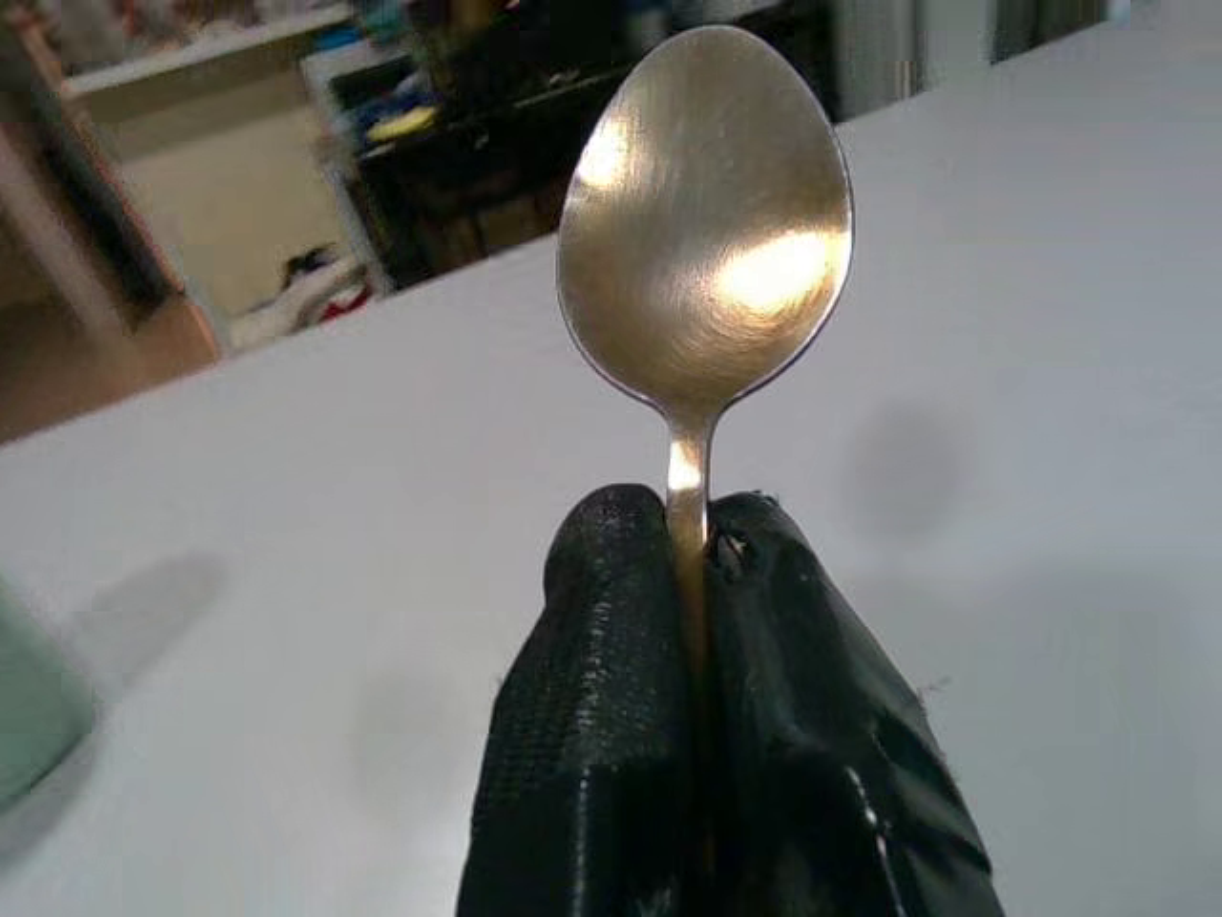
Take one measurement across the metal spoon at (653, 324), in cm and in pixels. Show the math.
Physical span: about 3.6 cm
Edges: (558, 288), (779, 372)
Apparent span = sqrt((779 - 558)^2 + (372 - 288)^2) = 236 px
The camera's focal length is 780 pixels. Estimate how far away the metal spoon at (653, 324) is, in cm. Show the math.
Distance from the camera = focal length * physical span / apparent span = 780 * 3.6 / 236 = 11.9 cm
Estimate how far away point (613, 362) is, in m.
0.116
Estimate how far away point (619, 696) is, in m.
0.063
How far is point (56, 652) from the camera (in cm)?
29.7
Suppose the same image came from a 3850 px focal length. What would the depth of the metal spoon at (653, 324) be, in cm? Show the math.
Distance from the camera = focal length * physical span / apparent span = 3850 * 3.6 / 236 = 58.7 cm
